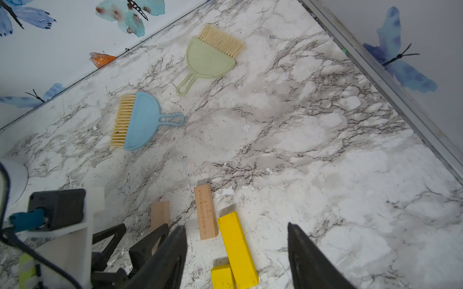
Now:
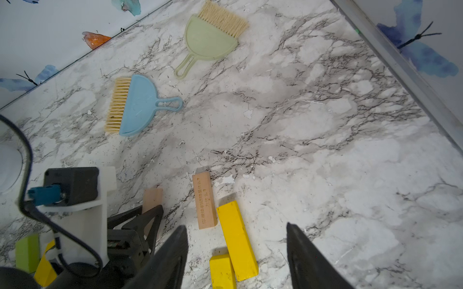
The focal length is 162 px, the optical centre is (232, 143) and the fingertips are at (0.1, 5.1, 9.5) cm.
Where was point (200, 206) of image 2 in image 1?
[202, 218]
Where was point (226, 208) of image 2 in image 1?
[226, 218]
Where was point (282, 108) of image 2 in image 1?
[277, 123]
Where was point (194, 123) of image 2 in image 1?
[195, 137]
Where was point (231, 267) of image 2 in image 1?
[232, 277]
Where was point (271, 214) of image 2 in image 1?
[269, 224]
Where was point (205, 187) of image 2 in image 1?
[206, 199]
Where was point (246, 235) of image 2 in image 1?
[246, 245]
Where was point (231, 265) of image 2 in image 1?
[232, 275]
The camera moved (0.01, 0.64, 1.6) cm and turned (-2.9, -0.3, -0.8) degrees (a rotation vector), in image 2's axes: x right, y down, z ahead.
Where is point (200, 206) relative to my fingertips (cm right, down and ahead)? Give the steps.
Same point in image 1: (202, 218)
Lens distortion: small
Without the rotation = (202, 218) rotated by (2.9, 0.3, 0.8) degrees = (203, 208)
Disparity in x = 203 - 200 = 3 px, too small to triangulate
Depth ≈ 24.5 cm
Right of the camera ≈ -4.8 cm
Down from the camera ≈ 9.0 cm
From the fingertips = (right, down, depth) - fingertips = (-4.8, 9.0, 24.5) - (0.1, 5.1, 9.5) = (-4.9, 3.9, 15.0) cm
Is that point where the fingertips would close? no
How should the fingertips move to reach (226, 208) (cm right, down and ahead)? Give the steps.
Same point in image 1: (226, 218)
Lens distortion: small
Without the rotation = (226, 218) rotated by (2.9, 0.3, 0.8) degrees = (226, 208)
Disparity in x = 226 - 226 = 0 px, too small to triangulate
Depth ≈ 23.6 cm
Right of the camera ≈ -0.9 cm
Down from the camera ≈ 8.8 cm
From the fingertips = (right, down, depth) - fingertips = (-0.9, 8.8, 23.6) - (0.1, 5.1, 9.5) = (-1.0, 3.7, 14.1) cm
Is that point where the fingertips would close? no
